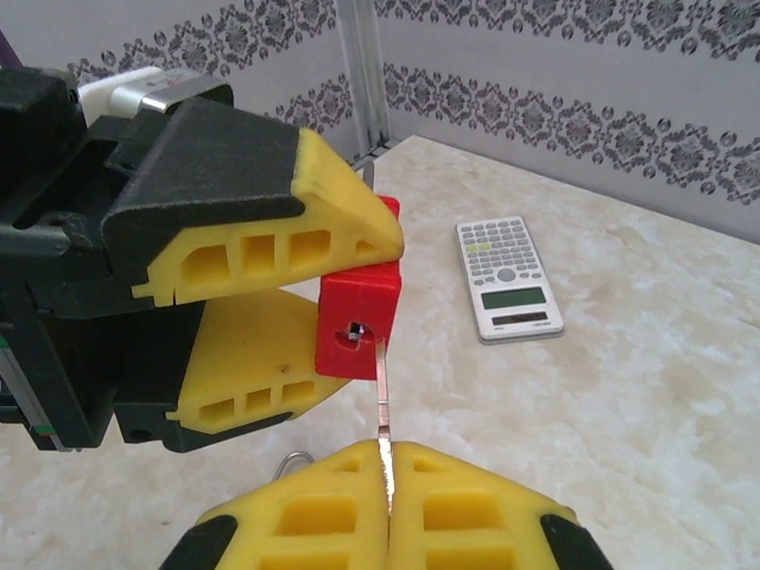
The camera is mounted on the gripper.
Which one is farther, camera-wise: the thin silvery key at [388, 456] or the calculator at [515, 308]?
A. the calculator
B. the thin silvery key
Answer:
A
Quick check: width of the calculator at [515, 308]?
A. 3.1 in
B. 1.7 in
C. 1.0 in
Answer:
A
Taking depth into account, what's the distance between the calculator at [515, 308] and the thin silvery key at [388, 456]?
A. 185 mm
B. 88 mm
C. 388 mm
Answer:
C
